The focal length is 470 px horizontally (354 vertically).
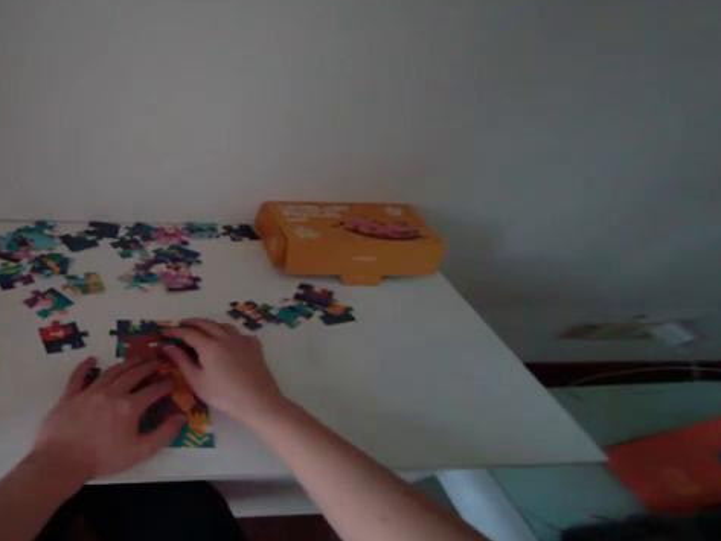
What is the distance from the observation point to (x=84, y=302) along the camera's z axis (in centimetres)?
50.0

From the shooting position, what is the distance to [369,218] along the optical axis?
760 mm

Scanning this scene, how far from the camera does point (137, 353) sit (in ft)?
1.55

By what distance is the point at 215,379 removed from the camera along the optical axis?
1.432 feet

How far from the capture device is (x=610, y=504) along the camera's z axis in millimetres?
909

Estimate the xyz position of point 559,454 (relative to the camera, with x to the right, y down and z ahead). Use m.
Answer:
(0.178, 0.247, 0.632)

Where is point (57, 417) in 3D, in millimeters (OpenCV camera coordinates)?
(-247, 178, 360)

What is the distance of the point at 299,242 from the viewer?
2.199ft

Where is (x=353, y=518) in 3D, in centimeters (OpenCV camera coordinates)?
(-0.6, 22.8, 36.7)

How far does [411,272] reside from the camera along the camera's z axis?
762 mm

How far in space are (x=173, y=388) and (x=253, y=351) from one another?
97mm

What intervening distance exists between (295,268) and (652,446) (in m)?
0.65

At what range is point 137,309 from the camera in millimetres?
526

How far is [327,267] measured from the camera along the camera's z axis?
69.7 cm
